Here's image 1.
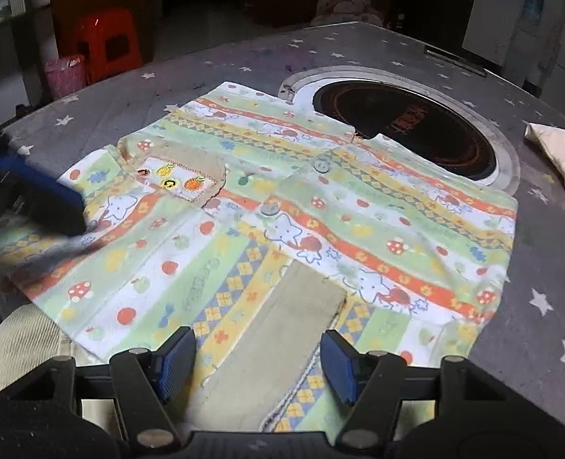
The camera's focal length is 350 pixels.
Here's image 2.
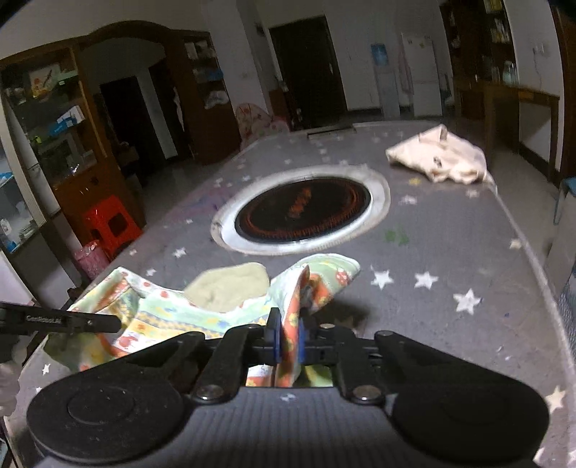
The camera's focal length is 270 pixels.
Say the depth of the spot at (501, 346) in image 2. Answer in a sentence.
The estimated depth of the spot at (501, 346) in image 2 from the camera is 16.1 cm.

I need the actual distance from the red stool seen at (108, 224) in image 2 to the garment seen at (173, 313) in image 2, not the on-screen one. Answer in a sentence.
Measured in 3D, the distance from the red stool seen at (108, 224) in image 2 to the garment seen at (173, 313) in image 2 is 192.5 cm.

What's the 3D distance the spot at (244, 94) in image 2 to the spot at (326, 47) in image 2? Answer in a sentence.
The actual distance between the spot at (244, 94) in image 2 and the spot at (326, 47) in image 2 is close to 173.5 cm.

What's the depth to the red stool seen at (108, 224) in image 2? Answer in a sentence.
Seen from the camera, the red stool seen at (108, 224) in image 2 lies at a depth of 169.8 cm.

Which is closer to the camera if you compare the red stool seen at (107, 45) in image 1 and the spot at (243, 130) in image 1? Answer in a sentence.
In the comparison between the red stool seen at (107, 45) in image 1 and the spot at (243, 130) in image 1, the closer to the camera is the spot at (243, 130) in image 1.

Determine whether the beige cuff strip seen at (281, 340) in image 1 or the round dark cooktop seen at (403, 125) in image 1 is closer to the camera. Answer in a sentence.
Of the round dark cooktop seen at (403, 125) in image 1 and the beige cuff strip seen at (281, 340) in image 1, the one nearer the lens is the beige cuff strip.

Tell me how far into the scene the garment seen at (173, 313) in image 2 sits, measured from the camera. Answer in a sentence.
Seen from the camera, the garment seen at (173, 313) in image 2 lies at a depth of 25.1 cm.

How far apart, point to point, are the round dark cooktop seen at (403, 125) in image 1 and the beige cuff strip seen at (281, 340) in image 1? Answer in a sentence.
The segment joining the round dark cooktop seen at (403, 125) in image 1 and the beige cuff strip seen at (281, 340) in image 1 has a length of 32.0 cm.

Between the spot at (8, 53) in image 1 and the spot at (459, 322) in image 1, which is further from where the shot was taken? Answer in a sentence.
When the spot at (459, 322) in image 1 and the spot at (8, 53) in image 1 are compared by camera distance, the farther is the spot at (8, 53) in image 1.

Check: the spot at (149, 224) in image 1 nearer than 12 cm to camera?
No

